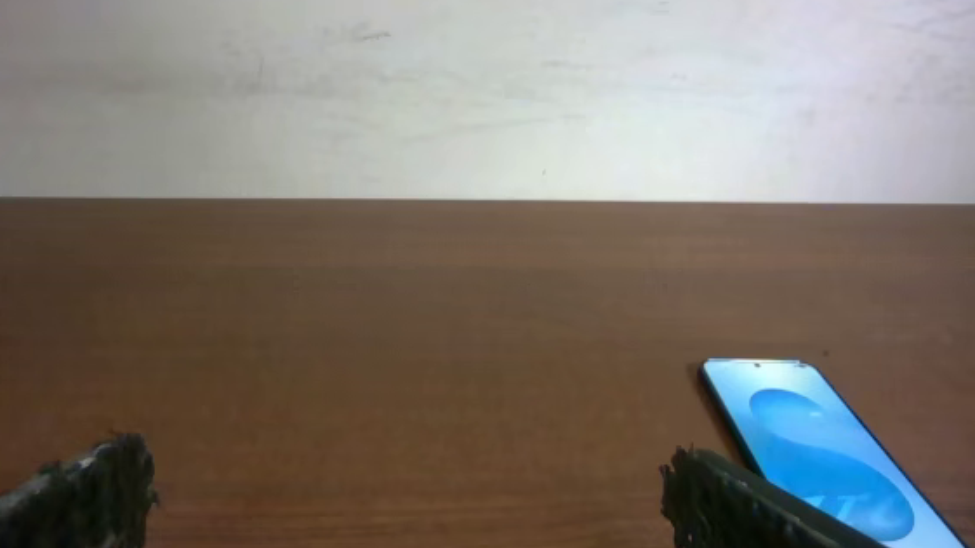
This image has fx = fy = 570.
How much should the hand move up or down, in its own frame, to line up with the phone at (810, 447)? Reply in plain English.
For the arm to point straight at the phone at (810, 447), its up/down shift in gripper coordinates is 14.9 centimeters down.
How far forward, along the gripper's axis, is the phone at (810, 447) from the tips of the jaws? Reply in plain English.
Depth-wise, along the approach, the phone at (810, 447) lies in front of the fingers by 16.4 centimeters.
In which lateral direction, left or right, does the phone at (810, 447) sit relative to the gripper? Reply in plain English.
With the gripper as reference, the phone at (810, 447) sits to the right.
